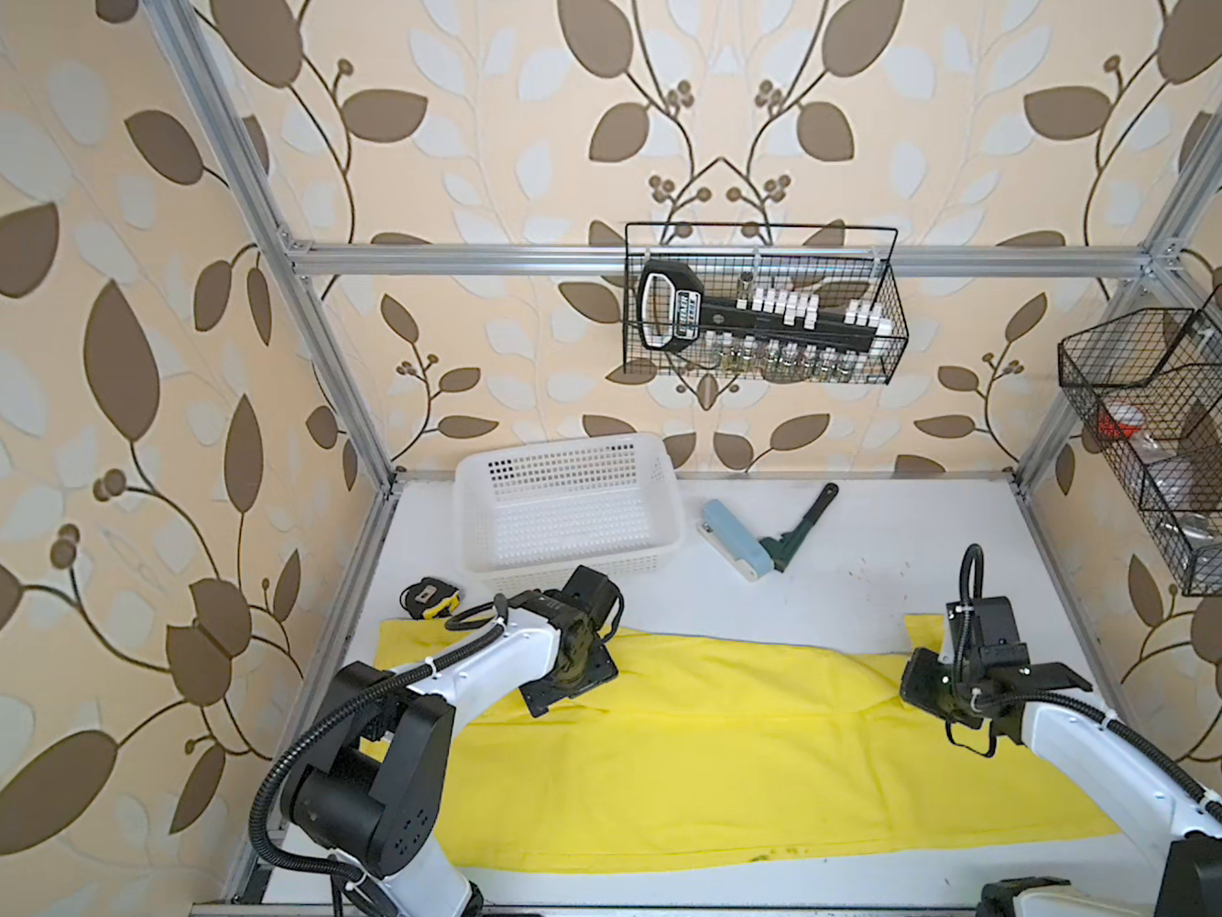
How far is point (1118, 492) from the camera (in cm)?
79.2
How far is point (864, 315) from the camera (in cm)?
83.4
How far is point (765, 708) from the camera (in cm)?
92.9
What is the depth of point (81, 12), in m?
0.65
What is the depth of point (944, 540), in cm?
114.3
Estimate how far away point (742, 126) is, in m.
0.82
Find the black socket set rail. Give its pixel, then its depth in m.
(674, 310), 0.866 m
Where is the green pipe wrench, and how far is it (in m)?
(783, 548), 1.109 m
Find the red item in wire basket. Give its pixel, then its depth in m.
(1127, 420), 0.824 m
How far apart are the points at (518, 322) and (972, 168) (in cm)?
65.2
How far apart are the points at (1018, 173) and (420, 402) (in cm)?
93.8
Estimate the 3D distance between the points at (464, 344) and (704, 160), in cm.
45.3
